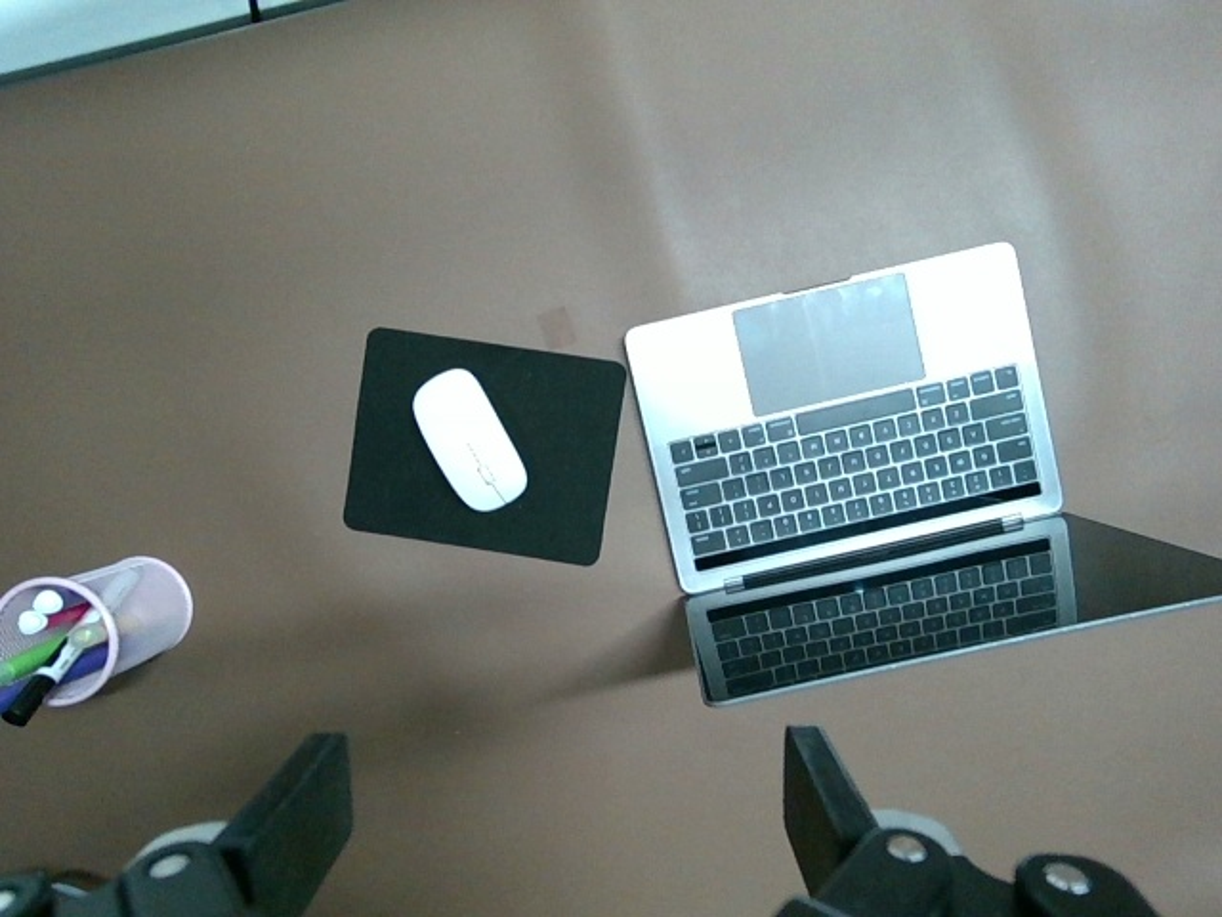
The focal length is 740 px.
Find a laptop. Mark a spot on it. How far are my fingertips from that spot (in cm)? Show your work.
Where the fingertips would meet: at (570, 746), depth: about 16.4 cm
Laptop: at (846, 434), depth: about 56.7 cm
Ahead = object depth - fingertip depth = 56.7 - 16.4 = 40.3 cm
Right of the fingertips: about 18.6 cm
Down from the fingertips: about -8.7 cm
Distance = sqrt(ahead^2 + right^2 + down^2) = sqrt(40.3^2 + 18.6^2 + (-8.7)^2) = 45.2 cm
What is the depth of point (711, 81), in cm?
56.0
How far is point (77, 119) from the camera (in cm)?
57.7
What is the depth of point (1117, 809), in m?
0.583
